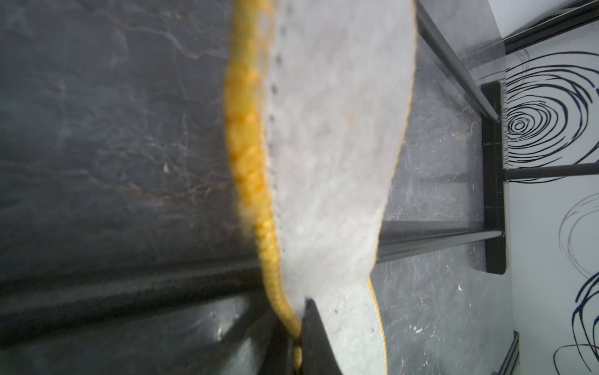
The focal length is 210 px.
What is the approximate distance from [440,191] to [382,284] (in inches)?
5.64

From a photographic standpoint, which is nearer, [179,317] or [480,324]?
[179,317]

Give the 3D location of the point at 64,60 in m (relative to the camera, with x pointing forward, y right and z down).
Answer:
(0.061, -0.068, -0.035)

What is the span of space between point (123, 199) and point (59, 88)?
33mm

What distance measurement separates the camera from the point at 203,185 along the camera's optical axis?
83mm

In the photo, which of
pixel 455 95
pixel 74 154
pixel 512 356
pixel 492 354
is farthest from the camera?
pixel 512 356

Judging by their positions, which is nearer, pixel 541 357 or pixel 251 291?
pixel 251 291

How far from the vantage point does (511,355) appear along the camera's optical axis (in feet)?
1.58

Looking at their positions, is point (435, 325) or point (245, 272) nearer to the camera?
point (245, 272)

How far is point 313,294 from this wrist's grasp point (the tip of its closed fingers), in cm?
0.9

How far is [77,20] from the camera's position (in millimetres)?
62

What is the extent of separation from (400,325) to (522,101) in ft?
2.47

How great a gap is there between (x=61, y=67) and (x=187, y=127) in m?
0.04

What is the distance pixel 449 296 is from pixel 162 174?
31.5 centimetres

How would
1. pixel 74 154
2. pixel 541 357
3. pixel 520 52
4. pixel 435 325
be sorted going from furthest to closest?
pixel 520 52 → pixel 541 357 → pixel 435 325 → pixel 74 154

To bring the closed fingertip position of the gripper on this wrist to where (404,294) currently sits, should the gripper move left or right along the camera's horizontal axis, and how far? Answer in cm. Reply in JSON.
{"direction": "right", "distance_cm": 9.3}

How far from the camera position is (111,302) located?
66 mm

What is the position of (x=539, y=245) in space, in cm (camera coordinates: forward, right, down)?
(52.9, 61.4, 13.2)

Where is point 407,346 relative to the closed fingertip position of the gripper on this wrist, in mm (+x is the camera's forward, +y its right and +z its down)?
(88, 97, 78)

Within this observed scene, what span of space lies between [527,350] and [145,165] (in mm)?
881

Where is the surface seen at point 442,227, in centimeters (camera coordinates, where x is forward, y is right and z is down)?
(24.2, 16.9, 4.1)

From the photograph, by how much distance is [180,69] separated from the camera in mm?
79

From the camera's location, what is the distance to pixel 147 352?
7.0 centimetres

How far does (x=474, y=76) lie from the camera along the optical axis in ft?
1.16

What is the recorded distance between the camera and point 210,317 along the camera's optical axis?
0.08m

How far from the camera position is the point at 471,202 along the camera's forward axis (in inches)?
12.68

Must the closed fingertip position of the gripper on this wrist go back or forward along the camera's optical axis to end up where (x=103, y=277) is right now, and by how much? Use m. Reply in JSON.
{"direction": "back", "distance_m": 0.030}
